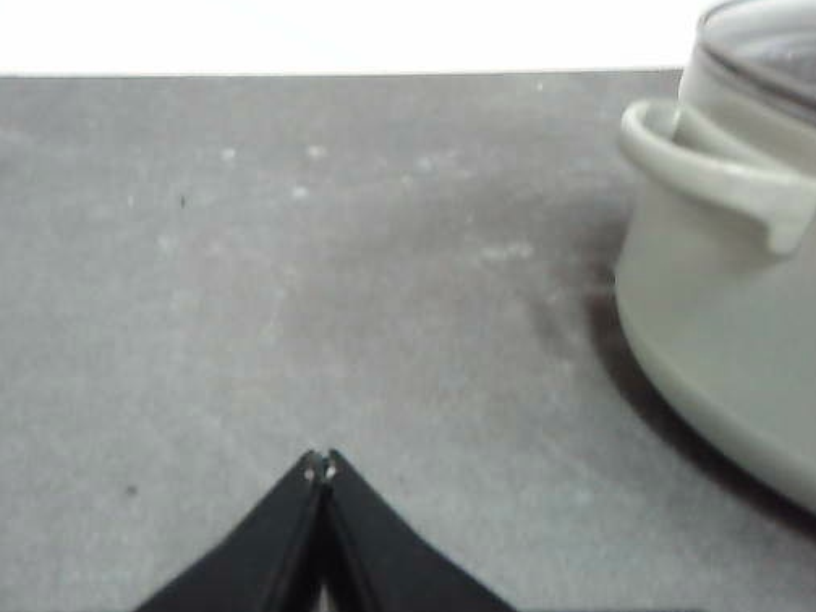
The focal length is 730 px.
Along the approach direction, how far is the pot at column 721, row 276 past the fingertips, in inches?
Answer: 4.8 in
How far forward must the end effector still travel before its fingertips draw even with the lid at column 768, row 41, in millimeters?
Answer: 228 mm
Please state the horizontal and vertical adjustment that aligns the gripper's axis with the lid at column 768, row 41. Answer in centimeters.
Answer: Right: 19.4 cm / up: 7.6 cm
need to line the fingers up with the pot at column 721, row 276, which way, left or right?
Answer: Right
